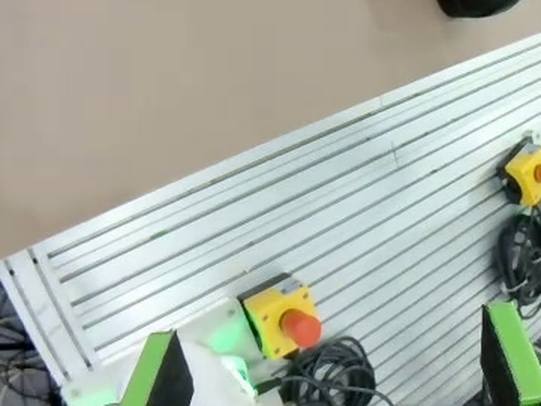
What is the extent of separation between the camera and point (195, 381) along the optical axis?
552mm

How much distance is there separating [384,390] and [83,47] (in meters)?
0.663

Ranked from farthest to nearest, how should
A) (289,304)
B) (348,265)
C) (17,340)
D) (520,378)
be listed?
(17,340)
(348,265)
(289,304)
(520,378)

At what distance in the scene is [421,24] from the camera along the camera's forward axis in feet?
1.863

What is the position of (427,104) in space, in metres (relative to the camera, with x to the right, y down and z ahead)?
(0.230, -0.145, 0.765)

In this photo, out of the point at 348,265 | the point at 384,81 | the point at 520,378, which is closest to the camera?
the point at 520,378

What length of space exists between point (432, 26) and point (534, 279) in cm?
54.8

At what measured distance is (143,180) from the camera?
1.502ft

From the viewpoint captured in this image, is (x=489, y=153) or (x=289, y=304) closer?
(x=289, y=304)

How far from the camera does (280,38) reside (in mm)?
494

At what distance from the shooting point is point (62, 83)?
1.356ft

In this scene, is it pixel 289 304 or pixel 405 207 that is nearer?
pixel 289 304

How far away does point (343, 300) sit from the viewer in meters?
0.746

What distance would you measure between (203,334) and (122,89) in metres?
0.331

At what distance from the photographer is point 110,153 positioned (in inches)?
17.37

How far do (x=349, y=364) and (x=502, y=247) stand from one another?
1.113ft

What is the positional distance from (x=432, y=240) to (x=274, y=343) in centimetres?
32.1

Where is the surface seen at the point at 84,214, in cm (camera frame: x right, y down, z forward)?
(-15.6, 1.1, 43.9)

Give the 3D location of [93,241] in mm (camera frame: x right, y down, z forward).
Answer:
(-196, 44, 582)

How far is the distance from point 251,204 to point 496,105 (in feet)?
1.504

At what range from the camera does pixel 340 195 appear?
0.720 meters

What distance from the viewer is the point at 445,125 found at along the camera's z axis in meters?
0.787
